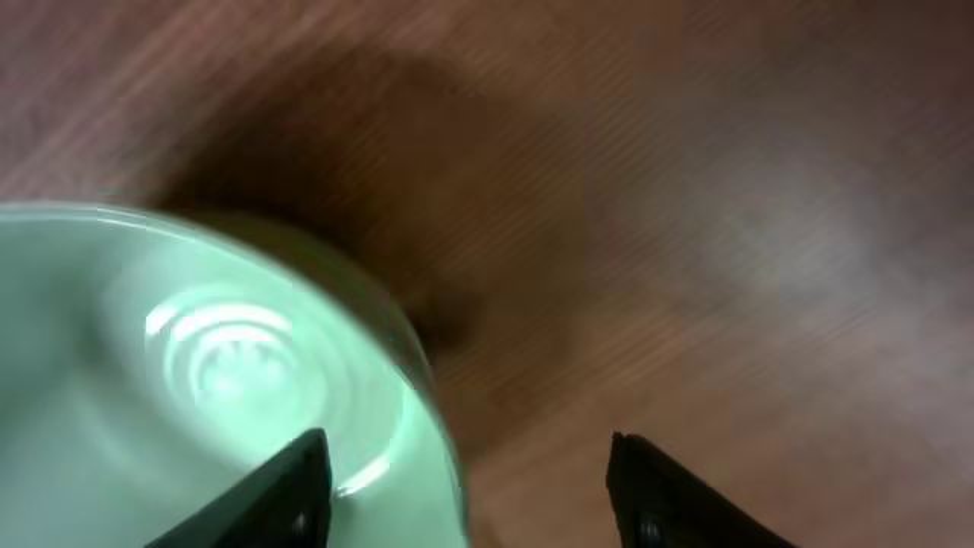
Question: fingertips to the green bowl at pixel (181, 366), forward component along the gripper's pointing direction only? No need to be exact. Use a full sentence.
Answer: Only counting the approach direction, the green bowl at pixel (181, 366) is forward of the fingertip plane by 4 cm.

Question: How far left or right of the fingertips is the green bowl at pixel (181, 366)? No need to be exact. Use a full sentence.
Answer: To line the gripper up with the green bowl at pixel (181, 366), it needs to move 8 cm left.

